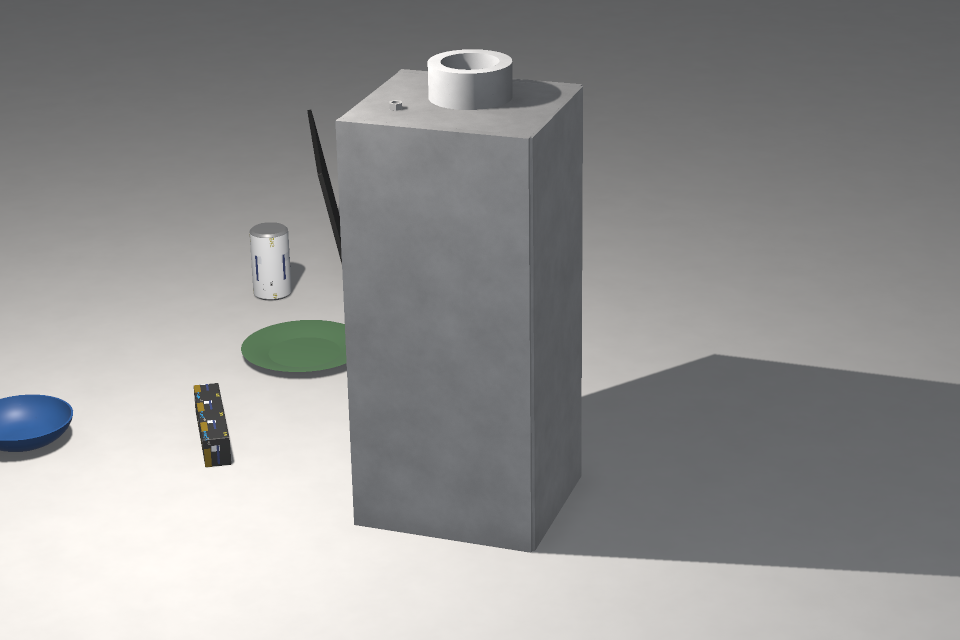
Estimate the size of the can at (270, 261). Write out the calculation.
Physical size: about 13.4 cm
Edges: (268, 222), (273, 300)
Apparent size = sqrt((273 - 268)^2 + (300 - 222)^2) = 78 px
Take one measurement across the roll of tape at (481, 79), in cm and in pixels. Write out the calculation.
Physical size: about 10.6 cm
Edges: (428, 79), (511, 79)
Apparent size = 511 - 428 = 83 px
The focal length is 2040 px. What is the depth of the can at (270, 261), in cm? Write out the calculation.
Distance = focal length * physical size / apparent size = 2040 * 13.4 / 78 = 350.5 cm
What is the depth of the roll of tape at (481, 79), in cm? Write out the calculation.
Distance = focal length * physical size / apparent size = 2040 * 10.6 / 83 = 260.5 cm
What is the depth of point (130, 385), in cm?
321.2
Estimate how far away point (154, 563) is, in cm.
270.7
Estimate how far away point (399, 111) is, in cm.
259.2
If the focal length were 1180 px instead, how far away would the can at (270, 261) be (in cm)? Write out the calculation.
Distance = focal length * physical size / apparent size = 1180 * 13.4 / 78 = 202.7 cm
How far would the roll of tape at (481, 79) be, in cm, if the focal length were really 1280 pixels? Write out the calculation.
Distance = focal length * physical size / apparent size = 1280 * 10.6 / 83 = 163.5 cm
